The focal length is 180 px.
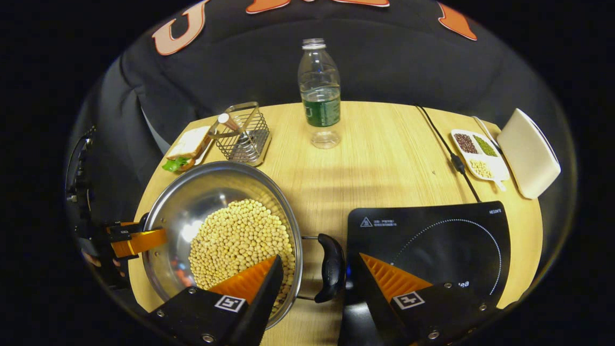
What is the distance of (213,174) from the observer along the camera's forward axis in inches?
8.47

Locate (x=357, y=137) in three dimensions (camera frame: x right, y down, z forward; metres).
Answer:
(0.102, -0.083, 0.335)

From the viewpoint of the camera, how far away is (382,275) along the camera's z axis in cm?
9.9

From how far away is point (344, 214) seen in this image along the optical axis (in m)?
0.236

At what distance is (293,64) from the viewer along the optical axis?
38.8 cm

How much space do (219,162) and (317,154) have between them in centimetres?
17.6

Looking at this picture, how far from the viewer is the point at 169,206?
19.2cm

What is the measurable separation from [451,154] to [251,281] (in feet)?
1.224

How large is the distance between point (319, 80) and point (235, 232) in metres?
0.261

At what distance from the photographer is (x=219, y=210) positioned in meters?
0.231

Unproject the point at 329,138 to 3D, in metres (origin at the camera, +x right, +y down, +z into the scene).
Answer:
(0.039, -0.071, 0.306)

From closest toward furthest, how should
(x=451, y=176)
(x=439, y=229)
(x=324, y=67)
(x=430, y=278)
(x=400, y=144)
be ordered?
(x=430, y=278) < (x=439, y=229) < (x=324, y=67) < (x=451, y=176) < (x=400, y=144)

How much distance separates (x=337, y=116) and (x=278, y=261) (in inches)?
9.65

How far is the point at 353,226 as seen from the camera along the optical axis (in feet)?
0.590

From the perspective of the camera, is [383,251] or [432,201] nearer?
[383,251]

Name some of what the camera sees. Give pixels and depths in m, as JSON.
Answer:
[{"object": "steel pot", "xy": [223, 238], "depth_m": 0.197}, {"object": "black induction cooktop", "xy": [432, 243], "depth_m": 0.143}]

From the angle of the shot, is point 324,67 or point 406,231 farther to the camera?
point 324,67

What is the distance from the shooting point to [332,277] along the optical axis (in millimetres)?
126
